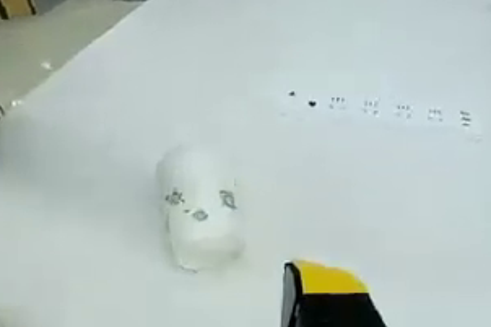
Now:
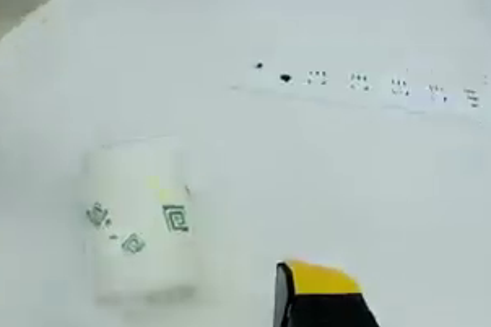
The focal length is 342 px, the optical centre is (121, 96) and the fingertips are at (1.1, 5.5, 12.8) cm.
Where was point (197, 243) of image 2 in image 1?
[240, 225]
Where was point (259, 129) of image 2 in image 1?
[290, 143]
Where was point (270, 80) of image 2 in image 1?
[300, 106]
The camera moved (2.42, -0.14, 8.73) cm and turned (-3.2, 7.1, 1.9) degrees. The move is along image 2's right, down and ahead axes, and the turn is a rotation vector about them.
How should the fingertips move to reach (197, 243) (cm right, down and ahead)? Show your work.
Same point in image 1: (240, 225)
Lens distortion: noticeable, but triangulation still works here
With the camera's turn undone = (240, 225) rotated by (3.2, -7.1, -1.9) degrees = (196, 196)
Disparity in y = 196 - 243 = -47 px
Pixels from centre = 196 - 96 = 100 px
Depth = (focal length * move down - pixels from centre * move ahead) / disparity = (342 * (-0.14) - 100 * 8.73) / (-47) = (-47.88 - 873) / (-47) = -920.88 / (-47) = 19.6 cm
Right of the camera ~ 4.7 cm
Down from the camera ~ 9.2 cm
Offset = (right, down, depth) - fingertips = (4.7, 9.2, 19.6) - (1.1, 5.5, 12.8) = (3.6, 3.7, 6.8) cm
Between the fingers? no
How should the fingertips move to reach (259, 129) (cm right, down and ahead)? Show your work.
Same point in image 1: (290, 143)
Lens distortion: too large to triangulate
Estimated depth ~ 26.2 cm
Right of the camera ~ 11.2 cm
Down from the camera ~ 2.7 cm
Offset = (right, down, depth) - fingertips = (11.2, 2.7, 26.2) - (1.1, 5.5, 12.8) = (10.1, -2.8, 13.4) cm
Between the fingers? no
